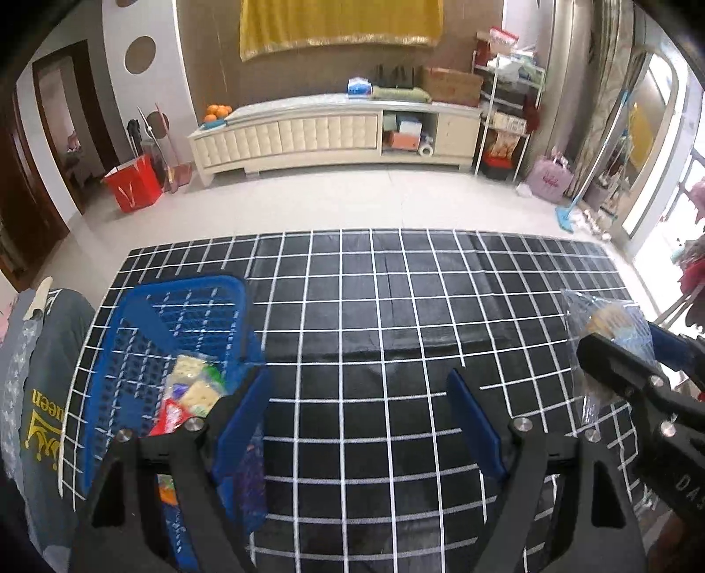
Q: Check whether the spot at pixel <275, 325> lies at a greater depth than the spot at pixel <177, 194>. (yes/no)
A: No.
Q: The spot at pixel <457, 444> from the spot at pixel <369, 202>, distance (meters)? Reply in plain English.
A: I get 1.19 metres.
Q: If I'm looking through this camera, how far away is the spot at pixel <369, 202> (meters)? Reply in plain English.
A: I'd say 1.27 metres.
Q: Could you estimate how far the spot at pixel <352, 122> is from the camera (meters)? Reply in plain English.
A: It's about 1.26 metres away.
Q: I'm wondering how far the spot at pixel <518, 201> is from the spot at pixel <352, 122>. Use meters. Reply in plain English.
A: Somewhere around 1.06 metres.
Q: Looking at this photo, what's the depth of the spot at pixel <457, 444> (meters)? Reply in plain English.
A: The camera is 0.25 metres from the spot at pixel <457, 444>.
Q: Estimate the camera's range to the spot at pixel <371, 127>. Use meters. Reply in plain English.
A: Close to 1.29 metres.
